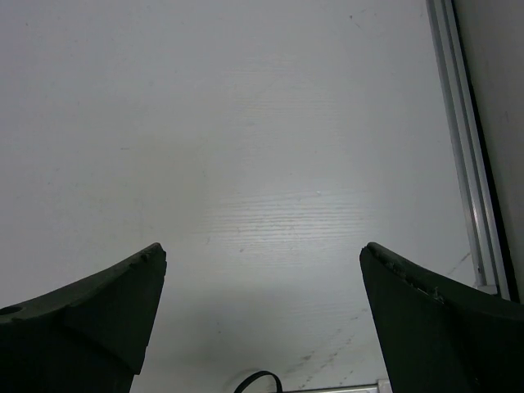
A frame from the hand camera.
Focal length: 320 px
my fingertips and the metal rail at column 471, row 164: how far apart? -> ~370 mm
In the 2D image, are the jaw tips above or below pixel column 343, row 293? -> above
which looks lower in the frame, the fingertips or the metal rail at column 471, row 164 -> the fingertips
